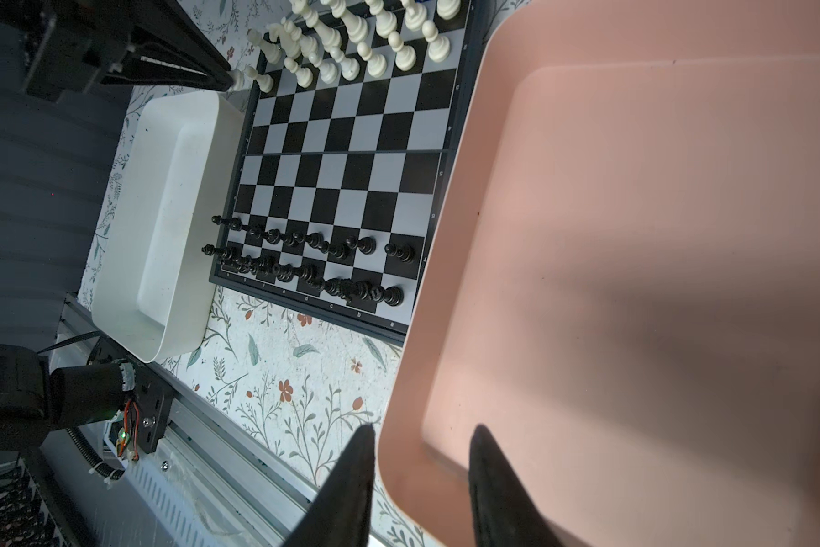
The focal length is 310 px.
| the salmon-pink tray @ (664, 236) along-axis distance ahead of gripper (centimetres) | 8.5 |
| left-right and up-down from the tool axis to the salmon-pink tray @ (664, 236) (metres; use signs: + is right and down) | (0.127, -0.029) |
